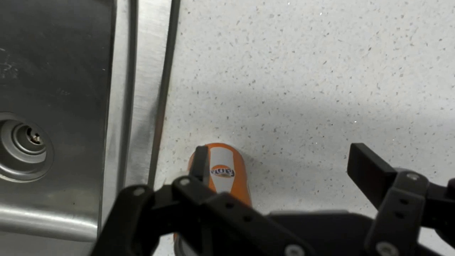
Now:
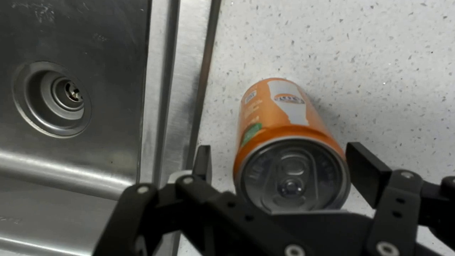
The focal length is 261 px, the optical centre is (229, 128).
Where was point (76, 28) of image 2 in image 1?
[39, 83]
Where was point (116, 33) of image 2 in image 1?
[79, 88]
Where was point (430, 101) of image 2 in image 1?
[335, 159]
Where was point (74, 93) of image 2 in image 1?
[35, 136]
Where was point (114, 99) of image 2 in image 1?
[76, 145]
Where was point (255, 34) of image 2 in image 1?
[197, 111]
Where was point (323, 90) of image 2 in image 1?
[254, 152]
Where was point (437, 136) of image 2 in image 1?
[343, 184]
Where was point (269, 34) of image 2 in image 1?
[209, 111]
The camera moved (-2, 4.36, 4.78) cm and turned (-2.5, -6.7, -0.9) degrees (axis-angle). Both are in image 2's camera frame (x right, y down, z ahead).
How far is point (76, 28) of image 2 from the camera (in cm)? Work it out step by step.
Same point in image 1: (39, 83)
Lens distortion: small
Without the rotation = (39, 83) rotated by (2.5, 6.7, 0.9) degrees = (82, 72)
Disparity in y = 72 - 28 = 44 px
Pixels from centre = 72 - 128 = -56 px
Depth = (focal length * move down - pixels from centre * move ahead) / disparity = (261 * 4.36 - (-56) * 4.78) / 44 = (1137.96 - (-267.68)) / 44 = 1405.64 / 44 = 31.9 cm
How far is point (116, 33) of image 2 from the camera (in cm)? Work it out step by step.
Same point in image 1: (79, 88)
Lens distortion: small
Without the rotation = (79, 88) rotated by (2.5, 6.7, 0.9) degrees = (117, 77)
Disparity in y = 77 - 33 = 44 px
Pixels from centre = 77 - 128 = -51 px
Depth = (focal length * move down - pixels from centre * move ahead) / disparity = (261 * 4.36 - (-51) * 4.78) / 44 = (1137.96 - (-243.78)) / 44 = 1381.74 / 44 = 31.4 cm
